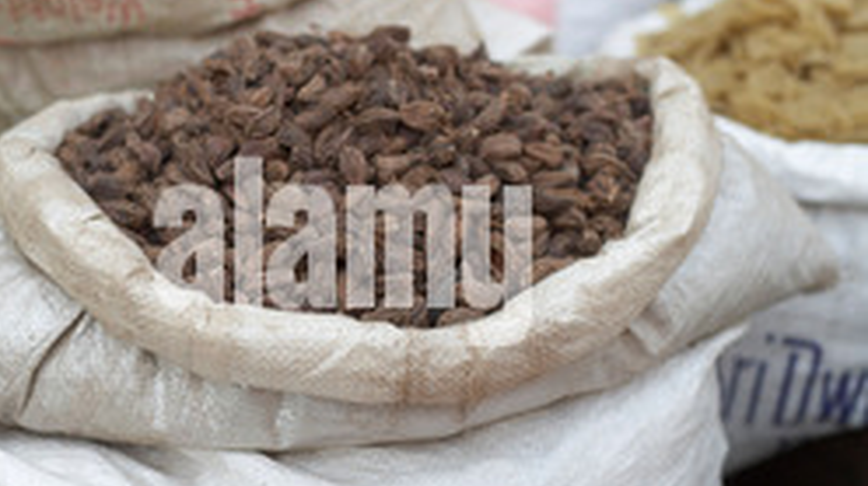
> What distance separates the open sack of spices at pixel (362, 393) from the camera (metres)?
1.560 metres
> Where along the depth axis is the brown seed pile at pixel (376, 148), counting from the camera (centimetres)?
165.4 centimetres
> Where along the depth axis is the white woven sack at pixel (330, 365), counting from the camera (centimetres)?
154.4 centimetres
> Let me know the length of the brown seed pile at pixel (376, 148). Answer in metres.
0.382 metres
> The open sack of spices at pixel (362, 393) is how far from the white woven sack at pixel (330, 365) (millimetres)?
30 millimetres
